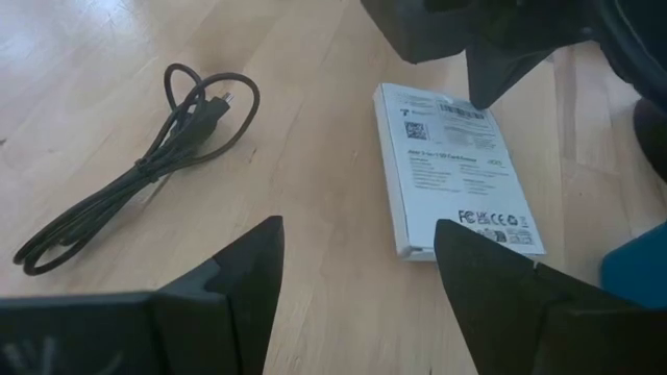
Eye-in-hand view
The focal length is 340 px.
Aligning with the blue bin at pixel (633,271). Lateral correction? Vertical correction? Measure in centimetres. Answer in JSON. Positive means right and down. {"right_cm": 15.2, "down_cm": 5.2}
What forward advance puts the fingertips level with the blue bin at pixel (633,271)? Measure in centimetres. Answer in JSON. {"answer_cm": 5.9}
